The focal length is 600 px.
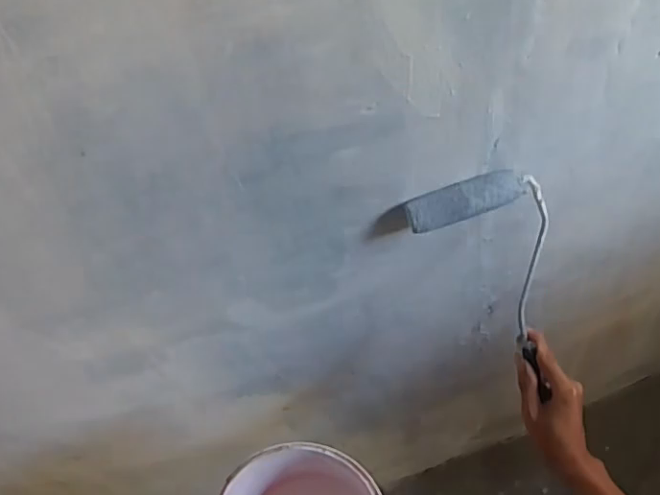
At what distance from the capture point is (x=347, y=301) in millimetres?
676

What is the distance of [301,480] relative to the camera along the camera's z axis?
648mm

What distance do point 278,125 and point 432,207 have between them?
170 millimetres

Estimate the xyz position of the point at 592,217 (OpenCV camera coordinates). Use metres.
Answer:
(0.325, -0.033, 0.687)

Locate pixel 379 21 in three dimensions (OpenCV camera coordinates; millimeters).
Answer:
(33, -159, 396)

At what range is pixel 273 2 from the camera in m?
0.363

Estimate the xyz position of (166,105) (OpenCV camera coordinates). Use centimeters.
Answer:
(-12.0, -10.0, 40.9)

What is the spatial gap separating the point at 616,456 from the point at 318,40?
137.6cm

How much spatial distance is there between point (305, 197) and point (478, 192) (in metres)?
0.159

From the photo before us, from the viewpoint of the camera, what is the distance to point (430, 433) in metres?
1.159

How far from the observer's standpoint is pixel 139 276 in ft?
1.831

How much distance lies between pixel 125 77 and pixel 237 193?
152 millimetres

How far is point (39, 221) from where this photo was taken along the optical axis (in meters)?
0.464

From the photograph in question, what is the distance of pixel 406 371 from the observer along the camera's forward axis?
2.866ft

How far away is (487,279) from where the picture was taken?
2.397ft

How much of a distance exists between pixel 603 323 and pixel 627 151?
0.488 metres

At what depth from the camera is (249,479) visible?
585mm
